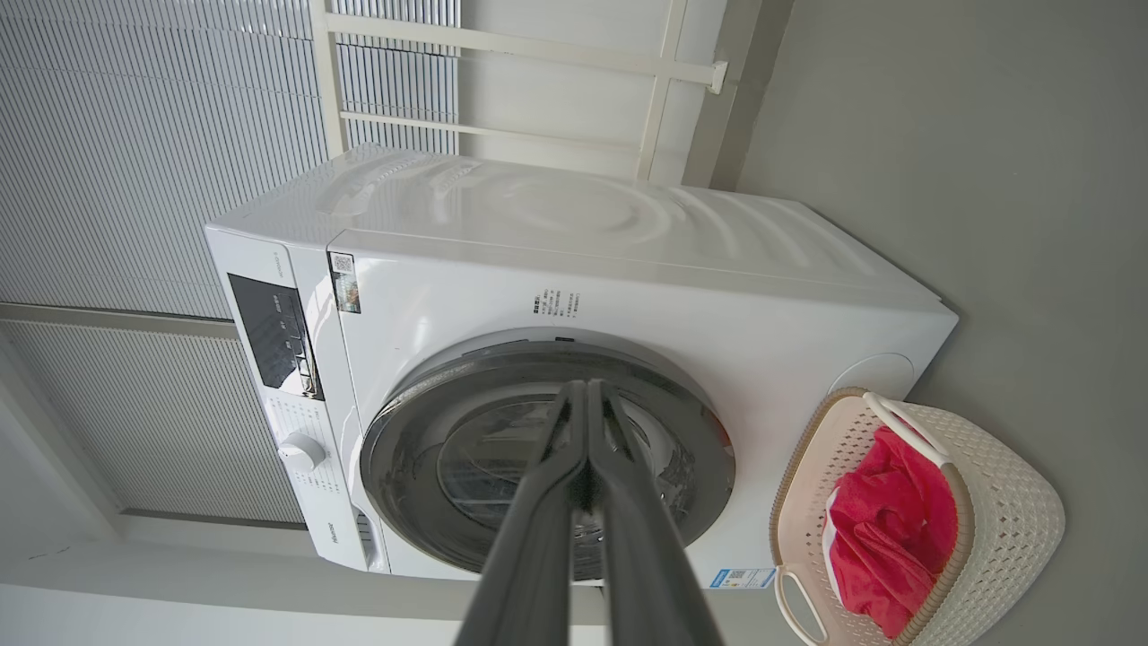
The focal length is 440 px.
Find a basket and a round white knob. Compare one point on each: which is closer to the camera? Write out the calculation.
Basket: at (1010, 510), depth ≈ 32.9 cm
Round white knob: at (300, 451), depth ≈ 58.0 cm
Depths: 32.9 < 58.0
Closer: basket
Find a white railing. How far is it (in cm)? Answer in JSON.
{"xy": [659, 65], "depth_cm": 105.5}
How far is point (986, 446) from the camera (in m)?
0.38
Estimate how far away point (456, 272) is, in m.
0.43
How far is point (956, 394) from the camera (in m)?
0.49
